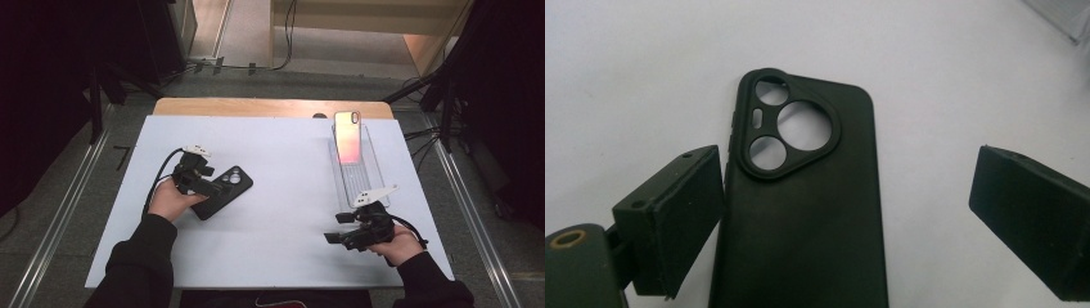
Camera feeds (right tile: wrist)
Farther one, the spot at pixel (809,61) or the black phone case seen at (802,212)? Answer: the spot at pixel (809,61)
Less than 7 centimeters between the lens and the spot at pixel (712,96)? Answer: no
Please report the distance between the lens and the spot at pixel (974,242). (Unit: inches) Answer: approx. 6.3 inches
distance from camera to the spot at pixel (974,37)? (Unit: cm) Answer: approx. 23.2 centimeters
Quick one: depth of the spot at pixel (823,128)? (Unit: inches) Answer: approx. 6.4 inches
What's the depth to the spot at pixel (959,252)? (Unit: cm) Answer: approx. 15.5 centimeters
